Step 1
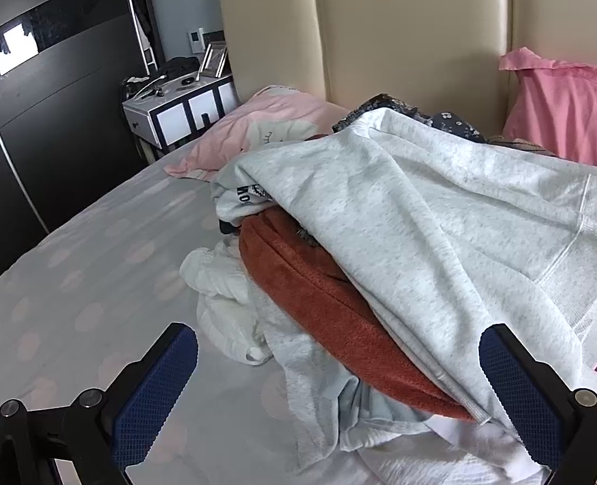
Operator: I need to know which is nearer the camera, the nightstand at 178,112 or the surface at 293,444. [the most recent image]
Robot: The surface at 293,444 is nearer.
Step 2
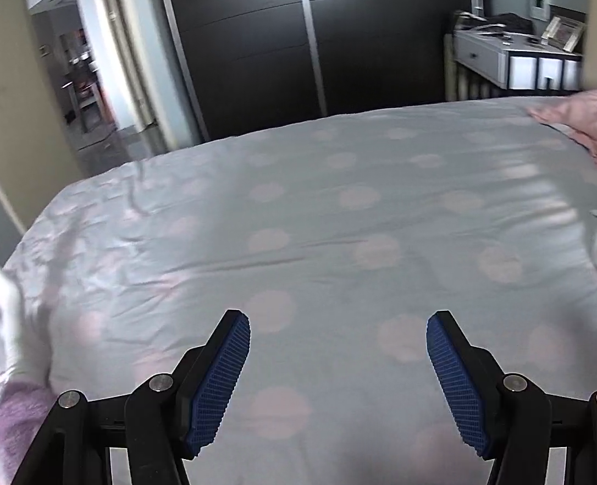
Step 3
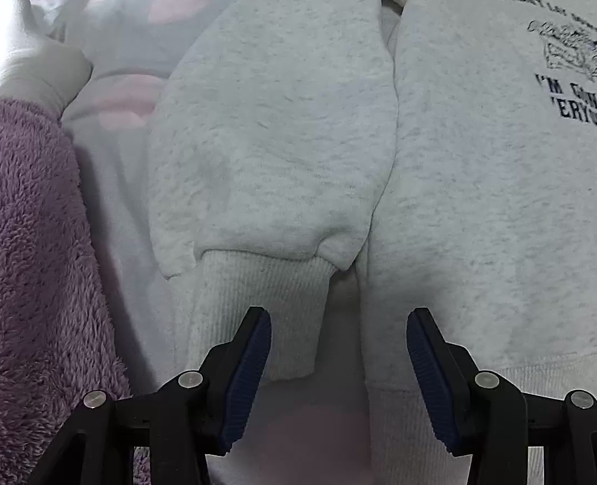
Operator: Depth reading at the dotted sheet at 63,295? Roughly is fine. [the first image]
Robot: That's 612 mm.
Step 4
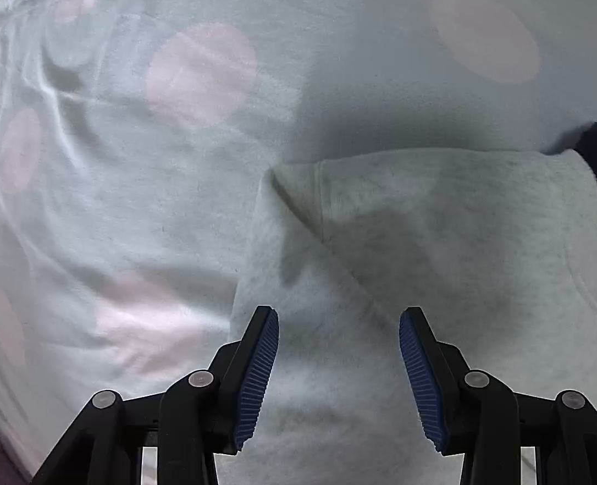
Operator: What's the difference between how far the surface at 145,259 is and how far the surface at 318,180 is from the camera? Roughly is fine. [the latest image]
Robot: 24 mm behind.
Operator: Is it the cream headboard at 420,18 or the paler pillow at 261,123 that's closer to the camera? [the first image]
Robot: That's the cream headboard.
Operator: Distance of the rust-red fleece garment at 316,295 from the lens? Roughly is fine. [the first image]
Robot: Estimated at 361 mm.
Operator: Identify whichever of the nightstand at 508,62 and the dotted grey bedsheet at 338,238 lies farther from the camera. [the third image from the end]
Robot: I'd go with the nightstand.
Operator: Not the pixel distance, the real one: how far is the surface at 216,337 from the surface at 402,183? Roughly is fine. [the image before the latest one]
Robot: About 111 mm.
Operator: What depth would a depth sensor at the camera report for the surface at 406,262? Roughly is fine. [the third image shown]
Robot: It's 150 mm away.
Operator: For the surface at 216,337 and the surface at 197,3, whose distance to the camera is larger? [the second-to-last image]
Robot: The surface at 197,3 lies farther out.
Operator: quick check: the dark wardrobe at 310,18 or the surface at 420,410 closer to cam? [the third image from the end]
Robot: the surface at 420,410
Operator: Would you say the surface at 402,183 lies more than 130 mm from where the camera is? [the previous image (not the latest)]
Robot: yes
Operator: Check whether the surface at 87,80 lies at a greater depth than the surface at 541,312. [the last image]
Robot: yes
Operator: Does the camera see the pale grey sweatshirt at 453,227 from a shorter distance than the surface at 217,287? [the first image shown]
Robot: yes
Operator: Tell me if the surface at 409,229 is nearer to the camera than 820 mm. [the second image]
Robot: yes
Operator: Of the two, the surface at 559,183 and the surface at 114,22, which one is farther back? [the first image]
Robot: the surface at 114,22
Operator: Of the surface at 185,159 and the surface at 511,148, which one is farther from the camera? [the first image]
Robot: Probably the surface at 185,159.
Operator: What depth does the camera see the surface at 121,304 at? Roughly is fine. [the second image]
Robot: 528 mm, roughly.
